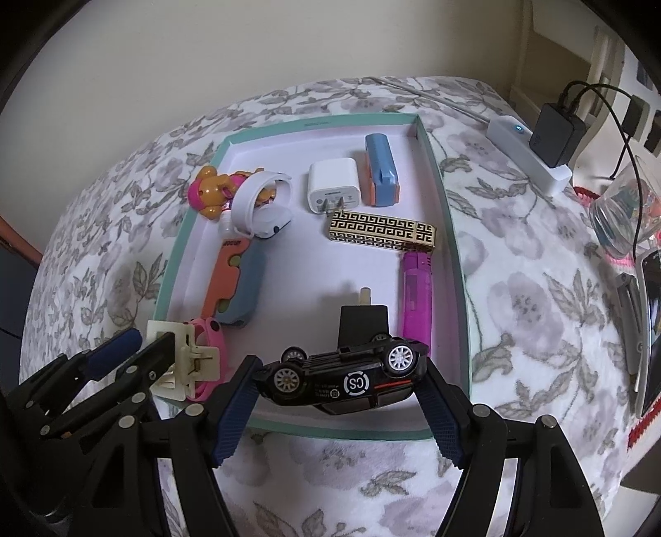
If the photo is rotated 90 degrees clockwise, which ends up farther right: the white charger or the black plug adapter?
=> the white charger
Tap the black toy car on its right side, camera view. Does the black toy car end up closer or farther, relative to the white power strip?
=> farther
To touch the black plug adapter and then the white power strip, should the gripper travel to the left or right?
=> right
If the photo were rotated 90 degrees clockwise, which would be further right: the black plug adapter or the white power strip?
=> the white power strip
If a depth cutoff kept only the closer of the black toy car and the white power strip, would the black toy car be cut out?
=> no
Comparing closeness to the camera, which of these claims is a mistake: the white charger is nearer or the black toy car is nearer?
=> the white charger is nearer
